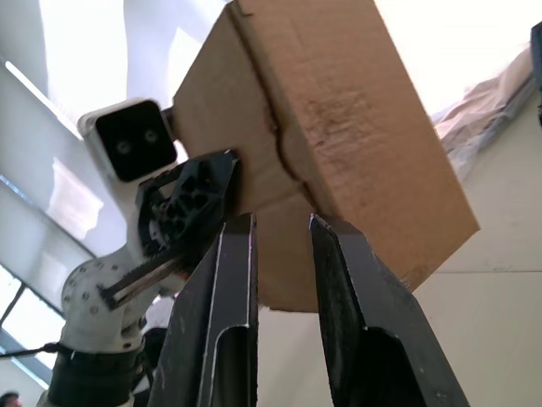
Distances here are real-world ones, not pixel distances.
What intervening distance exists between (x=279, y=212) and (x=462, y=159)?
1.354ft

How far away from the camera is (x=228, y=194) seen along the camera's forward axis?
156mm

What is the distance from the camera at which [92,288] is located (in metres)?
0.254

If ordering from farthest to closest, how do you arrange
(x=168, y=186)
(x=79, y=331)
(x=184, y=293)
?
(x=79, y=331) > (x=168, y=186) > (x=184, y=293)

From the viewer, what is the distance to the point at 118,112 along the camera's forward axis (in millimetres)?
201

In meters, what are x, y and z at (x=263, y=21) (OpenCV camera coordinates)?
(-0.003, -0.056, 0.112)

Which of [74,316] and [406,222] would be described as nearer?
[406,222]

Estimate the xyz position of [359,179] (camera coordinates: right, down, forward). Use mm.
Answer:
(28, -8, 117)

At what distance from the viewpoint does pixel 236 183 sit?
0.153 meters

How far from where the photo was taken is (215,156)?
0.494ft

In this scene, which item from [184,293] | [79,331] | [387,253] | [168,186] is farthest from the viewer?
[79,331]

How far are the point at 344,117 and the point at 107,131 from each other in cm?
14.0

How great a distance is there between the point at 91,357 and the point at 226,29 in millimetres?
244

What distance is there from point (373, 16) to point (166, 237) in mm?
142

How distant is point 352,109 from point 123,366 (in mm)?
250

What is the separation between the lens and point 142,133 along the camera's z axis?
0.681ft

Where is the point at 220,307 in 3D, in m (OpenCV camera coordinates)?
(-0.009, 0.018, 0.061)

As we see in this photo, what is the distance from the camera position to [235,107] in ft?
0.428

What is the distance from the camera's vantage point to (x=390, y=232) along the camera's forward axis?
0.119 metres

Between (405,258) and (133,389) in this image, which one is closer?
(405,258)

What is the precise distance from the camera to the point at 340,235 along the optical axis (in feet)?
0.261

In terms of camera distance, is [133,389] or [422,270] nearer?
[422,270]

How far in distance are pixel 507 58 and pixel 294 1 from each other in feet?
1.938
